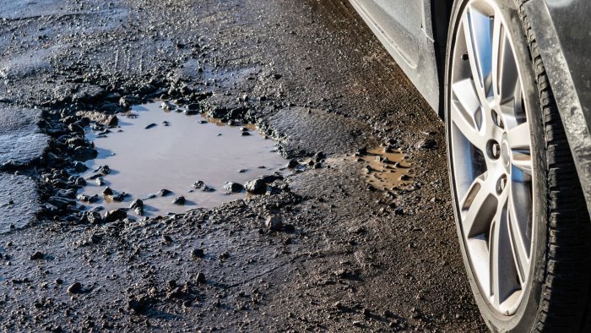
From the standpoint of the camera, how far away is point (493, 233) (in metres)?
2.61

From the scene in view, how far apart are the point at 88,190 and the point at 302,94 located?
1.48 m

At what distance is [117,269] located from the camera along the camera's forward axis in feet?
10.8

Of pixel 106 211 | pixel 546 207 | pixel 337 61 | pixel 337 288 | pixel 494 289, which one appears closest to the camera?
pixel 546 207

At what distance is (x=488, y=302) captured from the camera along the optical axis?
2.62m

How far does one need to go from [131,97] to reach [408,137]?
178 cm

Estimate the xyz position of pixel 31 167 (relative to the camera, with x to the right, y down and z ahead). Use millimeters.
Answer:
(-1398, 7, 4113)

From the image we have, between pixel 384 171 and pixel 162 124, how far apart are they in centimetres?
142

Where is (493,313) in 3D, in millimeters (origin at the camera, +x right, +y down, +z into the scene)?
(652, 482, 2555)

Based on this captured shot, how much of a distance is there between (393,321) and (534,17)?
1.27 m

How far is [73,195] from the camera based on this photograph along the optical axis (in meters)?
3.89

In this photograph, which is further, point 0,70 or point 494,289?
point 0,70

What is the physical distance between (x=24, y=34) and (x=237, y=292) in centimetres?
384

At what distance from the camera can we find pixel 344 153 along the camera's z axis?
411cm

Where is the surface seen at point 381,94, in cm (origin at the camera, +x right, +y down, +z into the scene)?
(52, -44, 473)

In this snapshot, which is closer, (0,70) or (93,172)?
(93,172)

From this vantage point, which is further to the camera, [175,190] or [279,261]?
[175,190]

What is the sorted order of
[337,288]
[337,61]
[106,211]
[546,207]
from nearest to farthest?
1. [546,207]
2. [337,288]
3. [106,211]
4. [337,61]

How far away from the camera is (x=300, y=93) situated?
4.78m

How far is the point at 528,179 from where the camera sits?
7.68ft

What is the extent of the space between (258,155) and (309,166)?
0.33 m

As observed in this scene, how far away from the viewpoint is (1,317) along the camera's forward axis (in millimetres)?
3004

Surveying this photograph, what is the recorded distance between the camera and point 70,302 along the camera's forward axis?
3082 millimetres
